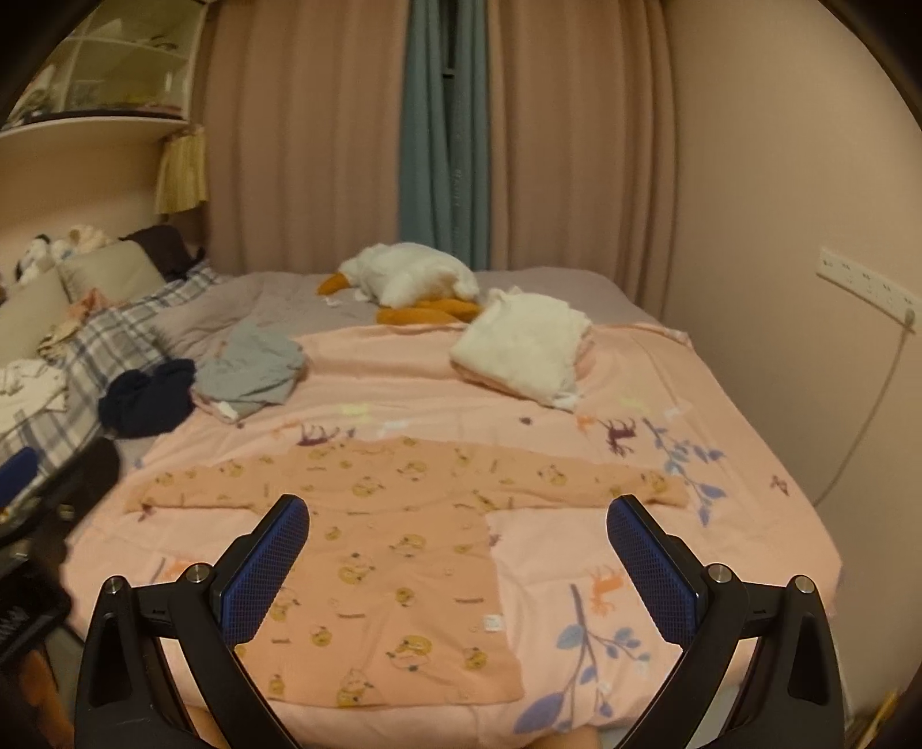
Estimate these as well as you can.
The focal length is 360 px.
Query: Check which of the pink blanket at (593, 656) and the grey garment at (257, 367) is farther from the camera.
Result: The grey garment.
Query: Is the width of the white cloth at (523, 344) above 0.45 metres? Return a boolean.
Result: False
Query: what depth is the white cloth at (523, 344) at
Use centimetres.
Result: 71.9 centimetres.
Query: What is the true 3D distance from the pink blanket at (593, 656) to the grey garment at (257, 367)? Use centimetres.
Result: 83.4 centimetres.
